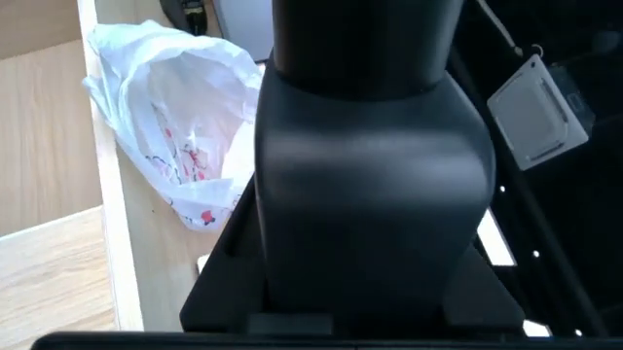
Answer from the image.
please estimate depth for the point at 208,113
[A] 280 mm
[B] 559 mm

B

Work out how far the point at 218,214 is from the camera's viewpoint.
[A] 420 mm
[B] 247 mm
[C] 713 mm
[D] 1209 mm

A

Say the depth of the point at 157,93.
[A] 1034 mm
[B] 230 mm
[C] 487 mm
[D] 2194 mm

C

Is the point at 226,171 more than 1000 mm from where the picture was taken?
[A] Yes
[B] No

B

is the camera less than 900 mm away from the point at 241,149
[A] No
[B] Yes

B

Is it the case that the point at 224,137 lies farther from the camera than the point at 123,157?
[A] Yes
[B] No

A

